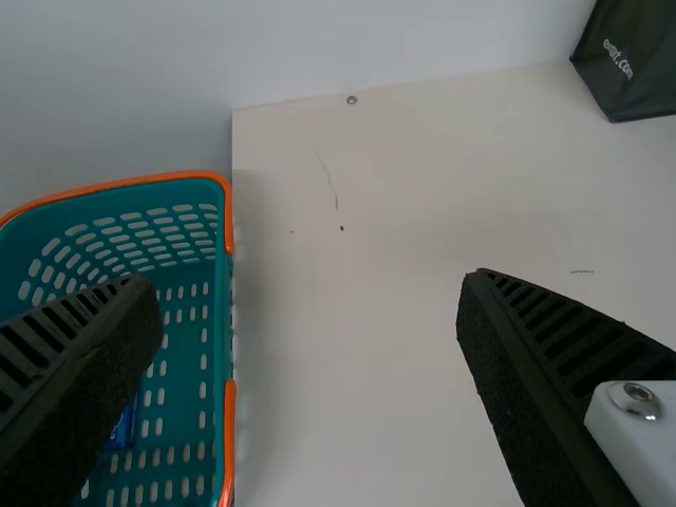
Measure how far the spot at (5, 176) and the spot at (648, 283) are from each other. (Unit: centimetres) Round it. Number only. 84
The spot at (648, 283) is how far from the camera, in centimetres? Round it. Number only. 41
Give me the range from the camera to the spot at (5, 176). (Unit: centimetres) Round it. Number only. 60
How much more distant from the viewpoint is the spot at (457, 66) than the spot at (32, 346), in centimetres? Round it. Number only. 48
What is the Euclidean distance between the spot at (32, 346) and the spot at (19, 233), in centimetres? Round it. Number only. 47
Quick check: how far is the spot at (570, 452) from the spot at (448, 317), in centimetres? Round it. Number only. 36
